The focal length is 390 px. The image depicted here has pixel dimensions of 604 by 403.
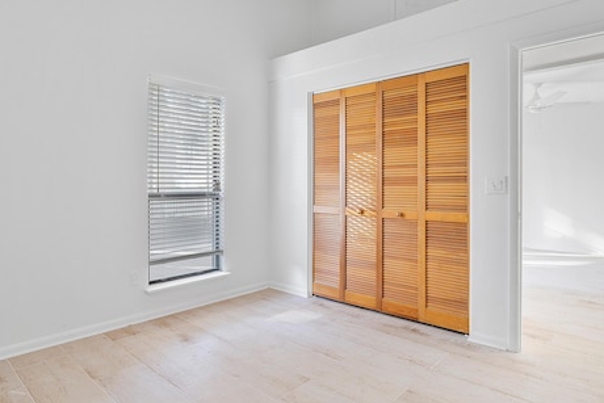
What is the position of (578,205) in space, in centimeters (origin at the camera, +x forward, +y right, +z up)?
(694, 453, -5)

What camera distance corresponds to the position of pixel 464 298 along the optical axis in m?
3.20

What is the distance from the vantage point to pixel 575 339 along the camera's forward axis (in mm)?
3208

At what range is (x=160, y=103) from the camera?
341cm

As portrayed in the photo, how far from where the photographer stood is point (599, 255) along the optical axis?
672 cm

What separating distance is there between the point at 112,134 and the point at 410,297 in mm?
2861

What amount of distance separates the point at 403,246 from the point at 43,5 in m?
3.41

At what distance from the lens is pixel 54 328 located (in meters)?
2.88

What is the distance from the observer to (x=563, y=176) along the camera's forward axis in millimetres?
7047

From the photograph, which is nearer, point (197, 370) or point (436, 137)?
point (197, 370)

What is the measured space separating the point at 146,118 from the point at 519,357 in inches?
132

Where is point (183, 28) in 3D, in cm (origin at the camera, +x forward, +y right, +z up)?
(353, -112, 162)

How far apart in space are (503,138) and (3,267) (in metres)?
3.62

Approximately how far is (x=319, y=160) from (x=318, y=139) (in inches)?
8.7

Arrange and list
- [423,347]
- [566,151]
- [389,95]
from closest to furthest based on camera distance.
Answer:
[423,347] < [389,95] < [566,151]

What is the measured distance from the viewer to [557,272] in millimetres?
5478

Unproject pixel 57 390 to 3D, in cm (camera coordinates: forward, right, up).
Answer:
(229, -146, -112)

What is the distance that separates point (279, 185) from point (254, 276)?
103cm

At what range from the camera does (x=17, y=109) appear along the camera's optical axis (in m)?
2.61

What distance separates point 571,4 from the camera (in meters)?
2.60

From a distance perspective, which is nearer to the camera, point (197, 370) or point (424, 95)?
point (197, 370)

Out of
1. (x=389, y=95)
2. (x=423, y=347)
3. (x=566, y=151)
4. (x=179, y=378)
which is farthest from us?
(x=566, y=151)

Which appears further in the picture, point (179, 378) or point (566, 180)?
point (566, 180)
